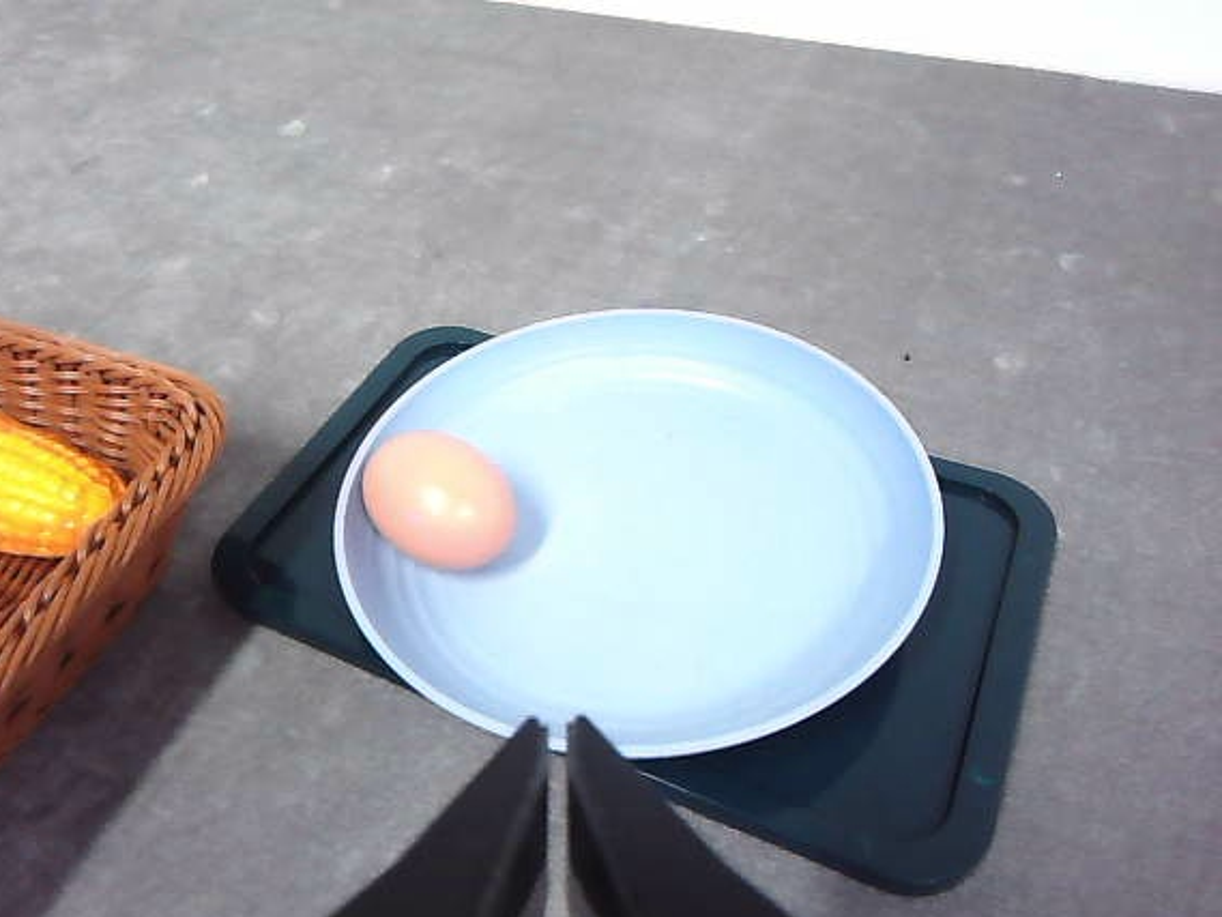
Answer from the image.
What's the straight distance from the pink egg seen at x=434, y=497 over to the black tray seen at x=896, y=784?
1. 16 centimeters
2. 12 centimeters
1.
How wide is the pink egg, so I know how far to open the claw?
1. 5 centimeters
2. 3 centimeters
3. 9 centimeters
1.
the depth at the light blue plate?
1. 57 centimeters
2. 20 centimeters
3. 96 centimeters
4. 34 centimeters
4.
